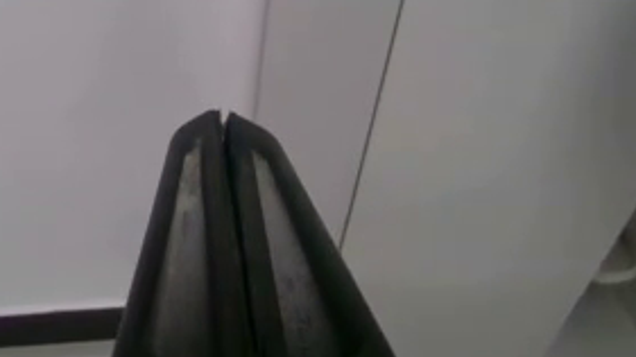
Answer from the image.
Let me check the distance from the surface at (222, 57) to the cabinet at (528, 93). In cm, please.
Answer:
31.5
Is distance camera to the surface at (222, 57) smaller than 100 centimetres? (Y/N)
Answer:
Y
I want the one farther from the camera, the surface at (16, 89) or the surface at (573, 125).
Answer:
surface at (16, 89)
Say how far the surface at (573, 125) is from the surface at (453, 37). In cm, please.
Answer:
13.0
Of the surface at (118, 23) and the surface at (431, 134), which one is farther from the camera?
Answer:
surface at (118, 23)
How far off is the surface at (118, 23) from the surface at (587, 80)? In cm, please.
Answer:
38.2
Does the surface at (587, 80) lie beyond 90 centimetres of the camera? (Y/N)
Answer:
N
